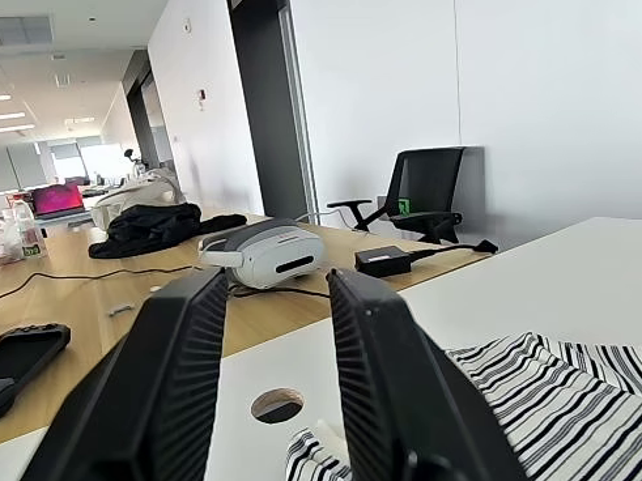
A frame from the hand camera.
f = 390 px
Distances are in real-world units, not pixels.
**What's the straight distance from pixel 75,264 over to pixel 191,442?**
Approx. 116.4 centimeters.

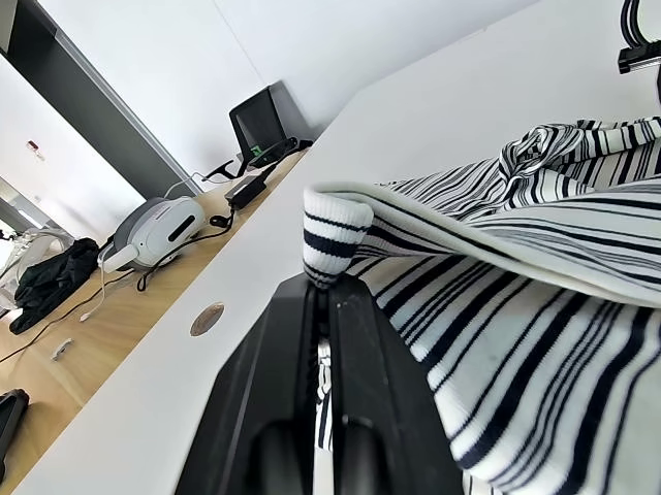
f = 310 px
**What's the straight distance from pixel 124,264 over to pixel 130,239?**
Approx. 6.7 centimeters.

